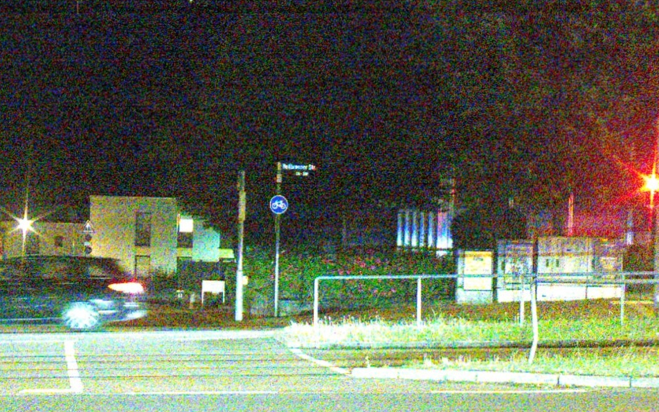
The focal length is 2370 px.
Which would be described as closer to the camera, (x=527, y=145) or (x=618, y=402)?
(x=618, y=402)

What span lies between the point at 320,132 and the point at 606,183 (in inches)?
357

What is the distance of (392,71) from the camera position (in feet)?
191

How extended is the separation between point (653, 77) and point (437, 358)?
929 inches

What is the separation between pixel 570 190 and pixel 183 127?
3000cm

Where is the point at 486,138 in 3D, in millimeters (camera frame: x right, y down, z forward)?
(3550, -1516, 54241)

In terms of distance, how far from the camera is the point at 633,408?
21.4m

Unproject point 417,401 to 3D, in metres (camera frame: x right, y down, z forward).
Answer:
(0.82, 1.82, 22.32)

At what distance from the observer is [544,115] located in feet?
179

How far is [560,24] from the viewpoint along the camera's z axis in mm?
54309

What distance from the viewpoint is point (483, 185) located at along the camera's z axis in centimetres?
6033

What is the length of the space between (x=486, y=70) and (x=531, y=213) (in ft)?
33.2

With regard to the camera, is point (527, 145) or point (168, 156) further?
point (168, 156)

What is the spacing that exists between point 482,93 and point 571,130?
3957 mm

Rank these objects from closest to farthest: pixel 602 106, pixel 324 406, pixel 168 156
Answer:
pixel 324 406, pixel 602 106, pixel 168 156

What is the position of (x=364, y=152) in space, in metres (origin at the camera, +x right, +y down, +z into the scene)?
(0.85, -1.28, 57.83)

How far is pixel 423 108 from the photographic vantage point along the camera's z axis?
5903 cm

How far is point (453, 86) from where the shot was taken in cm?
5952

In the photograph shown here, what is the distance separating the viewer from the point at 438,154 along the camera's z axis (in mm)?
58527

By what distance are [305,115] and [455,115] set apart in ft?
12.8

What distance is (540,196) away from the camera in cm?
5128

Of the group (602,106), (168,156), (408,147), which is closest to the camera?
(602,106)
